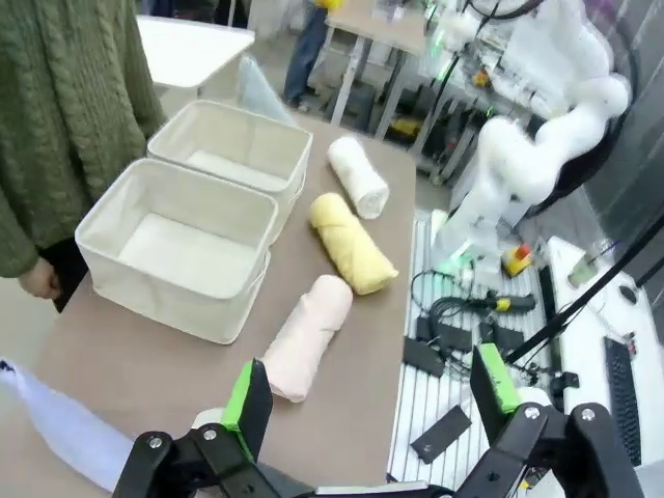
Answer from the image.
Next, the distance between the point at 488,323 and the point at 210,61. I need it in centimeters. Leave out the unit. 126
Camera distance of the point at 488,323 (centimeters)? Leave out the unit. 92
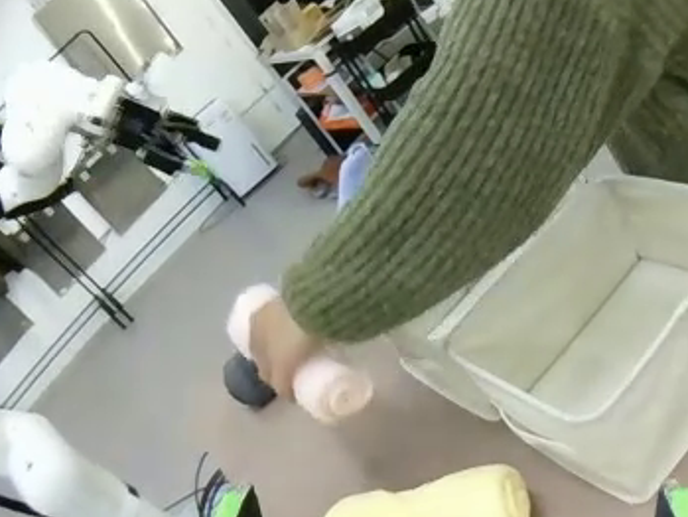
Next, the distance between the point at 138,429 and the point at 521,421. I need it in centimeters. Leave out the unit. 287
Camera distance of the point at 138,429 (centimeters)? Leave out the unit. 322
